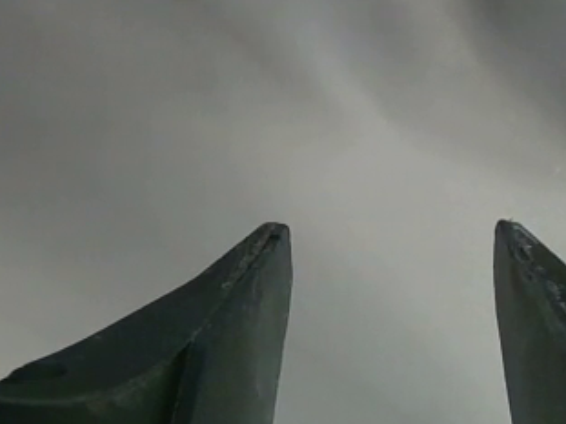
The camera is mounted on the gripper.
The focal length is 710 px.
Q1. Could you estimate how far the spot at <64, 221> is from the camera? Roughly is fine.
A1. ~19 cm

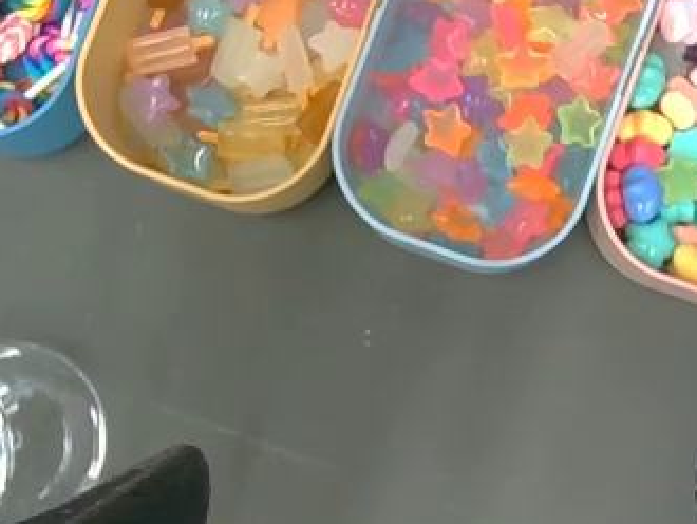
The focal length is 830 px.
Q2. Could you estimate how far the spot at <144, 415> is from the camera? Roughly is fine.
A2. ~37 cm

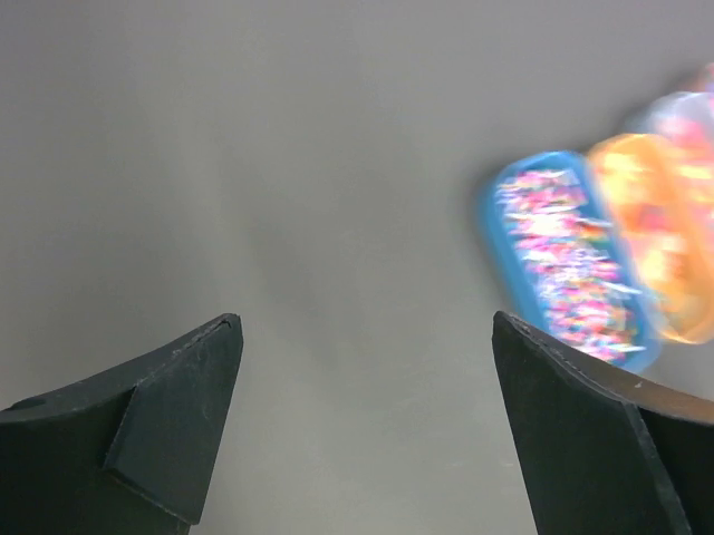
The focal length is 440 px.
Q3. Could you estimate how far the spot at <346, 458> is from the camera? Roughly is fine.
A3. ~31 cm

